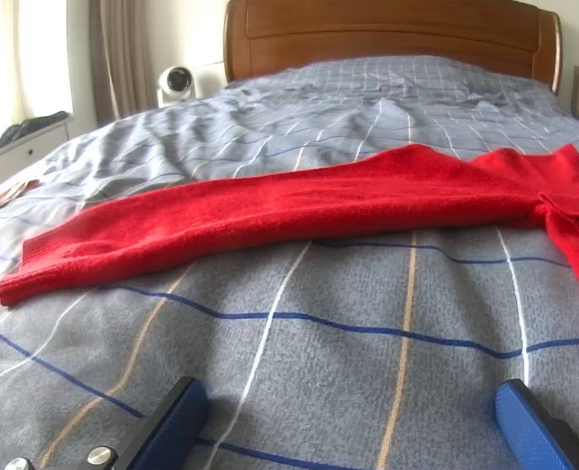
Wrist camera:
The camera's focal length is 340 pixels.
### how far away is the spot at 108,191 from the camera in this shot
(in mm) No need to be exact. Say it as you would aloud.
Two hundred eighty millimetres.

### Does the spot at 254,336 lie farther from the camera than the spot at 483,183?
No.

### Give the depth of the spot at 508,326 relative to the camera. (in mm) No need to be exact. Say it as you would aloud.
Ninety-seven millimetres.

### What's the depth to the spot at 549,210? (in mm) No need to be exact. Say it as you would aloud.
One hundred fifty-five millimetres.

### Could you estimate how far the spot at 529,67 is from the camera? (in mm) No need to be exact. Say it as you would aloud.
One thousand three hundred millimetres.

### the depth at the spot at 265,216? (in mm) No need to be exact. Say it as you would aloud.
One hundred fifty-seven millimetres.

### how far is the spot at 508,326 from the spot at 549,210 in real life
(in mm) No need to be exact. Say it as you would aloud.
One hundred three millimetres.

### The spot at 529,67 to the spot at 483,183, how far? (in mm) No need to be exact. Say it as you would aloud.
One thousand seven hundred forty millimetres.

